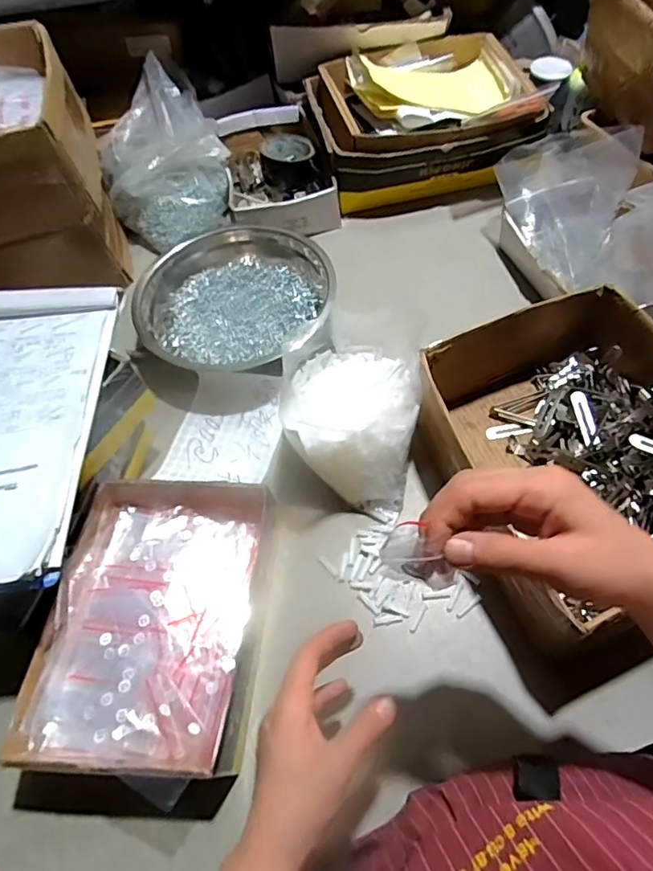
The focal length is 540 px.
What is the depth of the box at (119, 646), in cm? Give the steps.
Opposite edges: (135, 480), (135, 774)
True size ≈ 28.0 cm
Size in pixels = 774 − 480 = 294 px
Depth = focal length × true size ÷ size in pixels = 540 × 28.0 ÷ 294 = 51.4 cm
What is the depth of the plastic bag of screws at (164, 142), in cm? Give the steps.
Opposite edges: (154, 54), (155, 252)
True size ≈ 29.4 cm
Size in pixels = √((155 − 154)² + (252 − 54)²) = 198 px
Depth = focal length × true size ÷ size in pixels = 540 × 29.4 ÷ 198 = 80.2 cm
